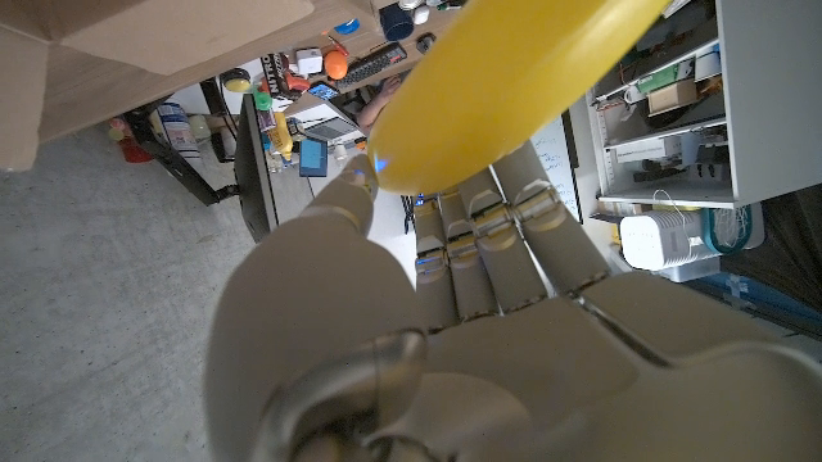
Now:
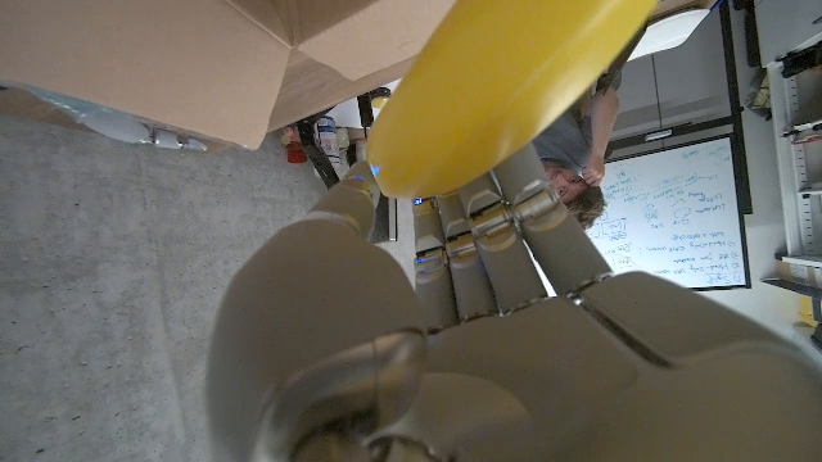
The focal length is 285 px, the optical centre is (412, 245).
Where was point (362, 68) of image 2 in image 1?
[173, 63]
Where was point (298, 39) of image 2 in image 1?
[58, 33]
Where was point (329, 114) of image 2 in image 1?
[172, 102]
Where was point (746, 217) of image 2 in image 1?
[576, 170]
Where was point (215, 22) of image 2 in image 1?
out of view
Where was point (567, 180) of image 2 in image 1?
hidden
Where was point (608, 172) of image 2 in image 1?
hidden
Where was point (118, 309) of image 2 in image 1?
out of view
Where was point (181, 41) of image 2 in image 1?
out of view
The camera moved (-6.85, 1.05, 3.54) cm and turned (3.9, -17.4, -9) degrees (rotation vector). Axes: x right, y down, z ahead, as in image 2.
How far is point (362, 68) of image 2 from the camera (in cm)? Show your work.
In image 1: (173, 63)
Lens distortion: small, but non-square pixels can throw off triangulation
Depth: about 36.1 cm
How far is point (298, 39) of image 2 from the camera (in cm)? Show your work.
In image 1: (58, 33)
Lens distortion: small, but non-square pixels can throw off triangulation
Depth: about 29.4 cm
